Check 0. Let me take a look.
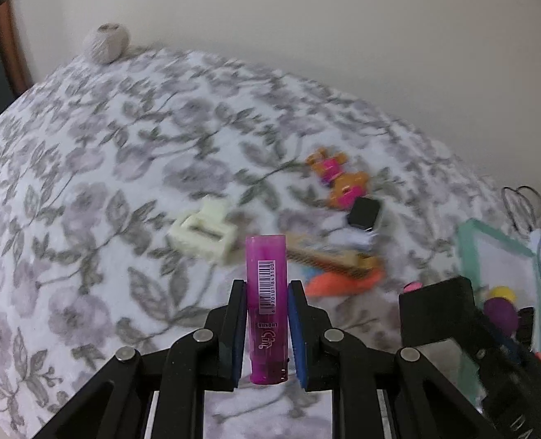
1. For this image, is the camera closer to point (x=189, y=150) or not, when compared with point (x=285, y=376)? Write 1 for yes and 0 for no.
0
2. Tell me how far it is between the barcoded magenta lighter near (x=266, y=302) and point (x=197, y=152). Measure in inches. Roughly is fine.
About 9 inches
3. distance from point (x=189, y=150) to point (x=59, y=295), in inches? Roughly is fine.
About 8 inches
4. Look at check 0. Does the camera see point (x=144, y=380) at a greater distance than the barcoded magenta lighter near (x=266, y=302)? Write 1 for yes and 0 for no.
0
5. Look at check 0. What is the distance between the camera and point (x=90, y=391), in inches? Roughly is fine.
About 2 inches
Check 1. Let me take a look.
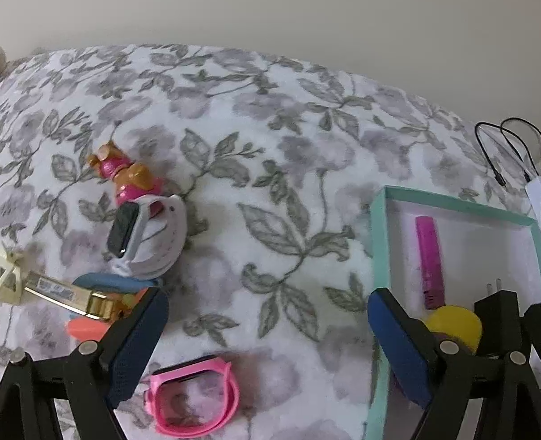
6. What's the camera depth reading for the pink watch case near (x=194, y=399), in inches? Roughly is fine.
About 6 inches
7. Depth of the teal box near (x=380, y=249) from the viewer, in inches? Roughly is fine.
About 7 inches
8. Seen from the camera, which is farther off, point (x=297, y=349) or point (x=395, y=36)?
Point (x=395, y=36)
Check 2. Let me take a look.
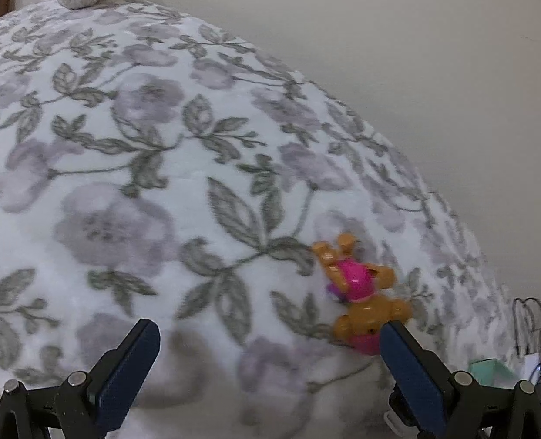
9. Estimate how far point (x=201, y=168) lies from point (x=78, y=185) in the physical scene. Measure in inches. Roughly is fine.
About 3 inches
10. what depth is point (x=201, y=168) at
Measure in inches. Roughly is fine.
About 7 inches
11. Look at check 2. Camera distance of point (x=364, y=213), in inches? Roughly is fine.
About 9 inches
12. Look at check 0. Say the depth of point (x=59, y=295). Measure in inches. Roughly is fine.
About 7 inches
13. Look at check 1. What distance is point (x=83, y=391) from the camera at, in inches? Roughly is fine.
About 2 inches
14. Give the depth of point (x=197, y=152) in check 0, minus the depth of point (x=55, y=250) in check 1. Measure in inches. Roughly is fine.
4 inches
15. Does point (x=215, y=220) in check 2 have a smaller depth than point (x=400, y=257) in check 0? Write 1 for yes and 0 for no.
1
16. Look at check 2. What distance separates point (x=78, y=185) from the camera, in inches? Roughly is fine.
About 5 inches
